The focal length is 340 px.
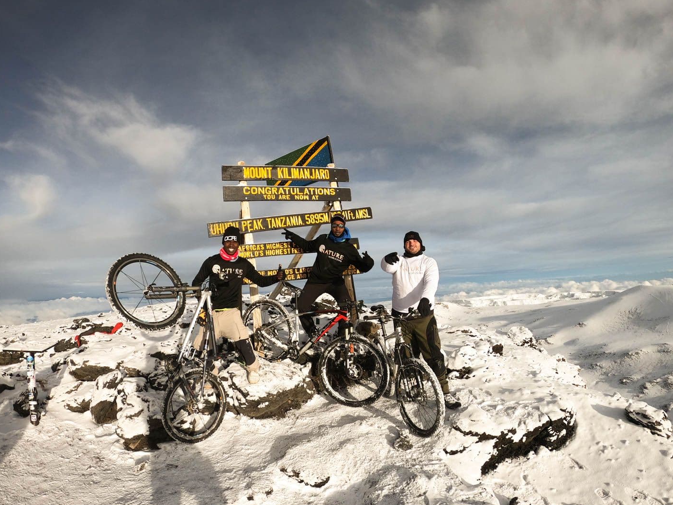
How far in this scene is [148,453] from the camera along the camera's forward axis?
5.49 m

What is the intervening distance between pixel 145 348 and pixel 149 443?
273 centimetres

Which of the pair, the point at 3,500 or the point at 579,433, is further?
the point at 579,433

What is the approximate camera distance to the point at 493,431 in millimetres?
5322

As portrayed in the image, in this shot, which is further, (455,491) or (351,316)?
(351,316)

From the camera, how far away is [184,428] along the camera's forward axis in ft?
18.7

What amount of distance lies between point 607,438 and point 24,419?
10.2m

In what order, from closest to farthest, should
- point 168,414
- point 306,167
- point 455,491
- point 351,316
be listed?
point 455,491, point 168,414, point 351,316, point 306,167

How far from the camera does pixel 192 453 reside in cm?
543

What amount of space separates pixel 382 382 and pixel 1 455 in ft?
20.2

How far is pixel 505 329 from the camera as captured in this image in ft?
44.7

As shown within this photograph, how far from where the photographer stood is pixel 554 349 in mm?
17488

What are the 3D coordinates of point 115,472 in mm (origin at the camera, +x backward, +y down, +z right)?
(-5003, 3261, -3253)

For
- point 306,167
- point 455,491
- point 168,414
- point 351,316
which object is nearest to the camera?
point 455,491

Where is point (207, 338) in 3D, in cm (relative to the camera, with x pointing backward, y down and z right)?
(-605, 153, -228)

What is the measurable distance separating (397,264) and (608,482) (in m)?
4.59

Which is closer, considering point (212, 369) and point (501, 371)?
point (212, 369)

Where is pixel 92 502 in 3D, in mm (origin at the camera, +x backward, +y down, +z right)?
(-4390, 3251, -3170)

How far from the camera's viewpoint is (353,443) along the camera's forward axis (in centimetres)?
516

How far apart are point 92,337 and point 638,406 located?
1172cm

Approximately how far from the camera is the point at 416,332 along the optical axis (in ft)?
20.4

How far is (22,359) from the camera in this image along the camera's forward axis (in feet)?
26.6

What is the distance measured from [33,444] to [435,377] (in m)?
6.56
